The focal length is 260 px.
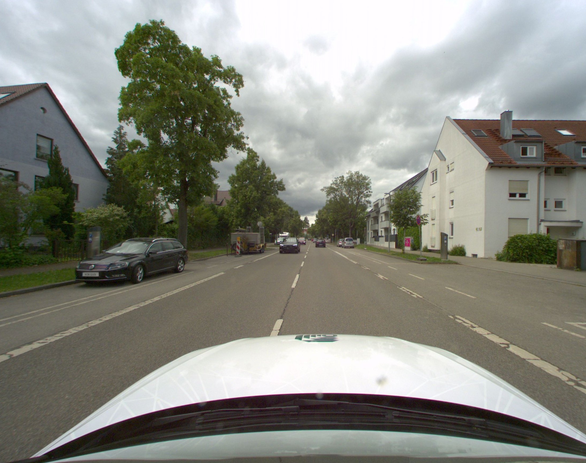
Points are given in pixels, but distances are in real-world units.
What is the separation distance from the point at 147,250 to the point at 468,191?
22205 mm

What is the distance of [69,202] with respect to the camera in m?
18.3

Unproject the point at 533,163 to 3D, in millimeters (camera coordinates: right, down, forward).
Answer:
(16936, -4739, 16995)

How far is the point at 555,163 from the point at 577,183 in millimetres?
2212

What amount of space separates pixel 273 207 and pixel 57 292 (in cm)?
2935

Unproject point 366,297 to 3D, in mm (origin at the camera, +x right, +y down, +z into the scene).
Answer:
(1941, 1709, 6591)

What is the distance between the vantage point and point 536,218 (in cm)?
1700

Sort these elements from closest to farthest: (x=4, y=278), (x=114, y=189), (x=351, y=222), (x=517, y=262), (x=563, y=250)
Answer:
(x=4, y=278)
(x=563, y=250)
(x=517, y=262)
(x=114, y=189)
(x=351, y=222)

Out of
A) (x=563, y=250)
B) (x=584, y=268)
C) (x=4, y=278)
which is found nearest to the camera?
(x=4, y=278)

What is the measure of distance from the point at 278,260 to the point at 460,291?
12.7 m

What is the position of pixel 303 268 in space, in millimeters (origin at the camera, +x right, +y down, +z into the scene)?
(599, 1889, 13435)

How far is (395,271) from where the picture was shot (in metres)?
11.6

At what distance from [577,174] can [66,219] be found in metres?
35.0

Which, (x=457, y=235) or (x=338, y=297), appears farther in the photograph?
(x=457, y=235)

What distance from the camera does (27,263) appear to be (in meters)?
12.2

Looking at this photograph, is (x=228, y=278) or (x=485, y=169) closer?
(x=228, y=278)

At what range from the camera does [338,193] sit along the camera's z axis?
179ft

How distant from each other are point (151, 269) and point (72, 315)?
4508 millimetres

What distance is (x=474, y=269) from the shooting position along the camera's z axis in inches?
479

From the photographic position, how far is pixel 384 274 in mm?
10803

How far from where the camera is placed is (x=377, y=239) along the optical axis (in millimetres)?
49193

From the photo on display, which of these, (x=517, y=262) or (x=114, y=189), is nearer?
(x=517, y=262)

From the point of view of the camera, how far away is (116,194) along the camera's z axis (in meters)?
24.7
